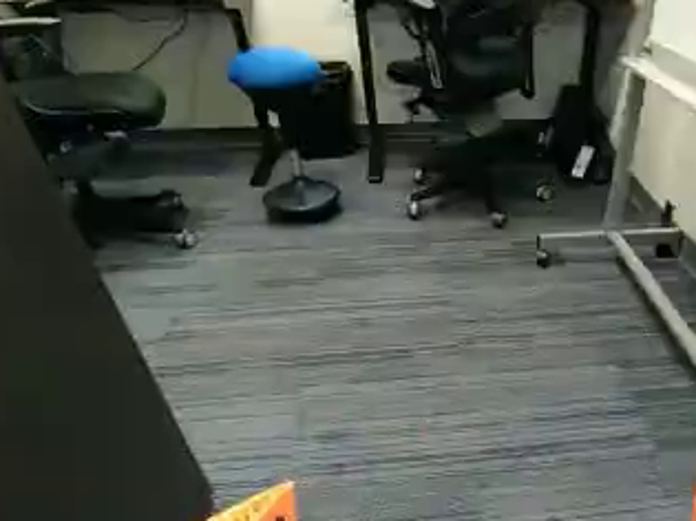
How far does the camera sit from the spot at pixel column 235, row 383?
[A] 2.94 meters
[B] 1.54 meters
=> B
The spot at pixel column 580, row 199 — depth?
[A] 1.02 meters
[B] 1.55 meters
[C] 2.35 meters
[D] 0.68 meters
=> C
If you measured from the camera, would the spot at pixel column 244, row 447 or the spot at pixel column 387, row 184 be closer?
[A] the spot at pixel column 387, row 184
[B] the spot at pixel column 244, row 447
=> B
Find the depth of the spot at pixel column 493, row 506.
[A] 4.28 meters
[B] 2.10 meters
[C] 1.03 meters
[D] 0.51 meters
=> C
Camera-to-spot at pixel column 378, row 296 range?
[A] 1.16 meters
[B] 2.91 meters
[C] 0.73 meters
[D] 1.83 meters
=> D
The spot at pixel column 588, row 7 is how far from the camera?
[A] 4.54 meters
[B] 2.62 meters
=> B
